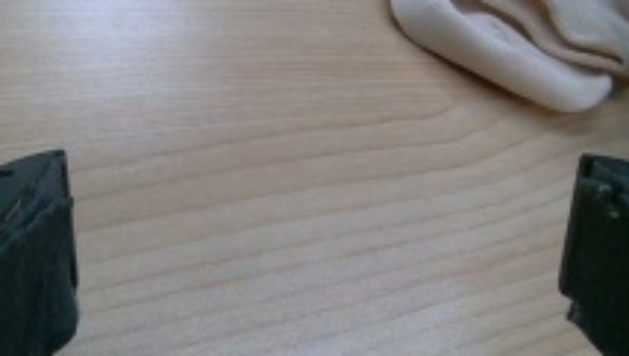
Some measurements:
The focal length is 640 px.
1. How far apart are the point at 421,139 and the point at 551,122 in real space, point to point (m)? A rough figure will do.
approximately 0.05 m
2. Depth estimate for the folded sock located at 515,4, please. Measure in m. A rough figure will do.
approximately 0.22 m
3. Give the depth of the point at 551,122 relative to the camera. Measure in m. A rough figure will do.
approximately 0.20 m
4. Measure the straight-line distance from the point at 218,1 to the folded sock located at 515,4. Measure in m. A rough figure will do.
approximately 0.10 m
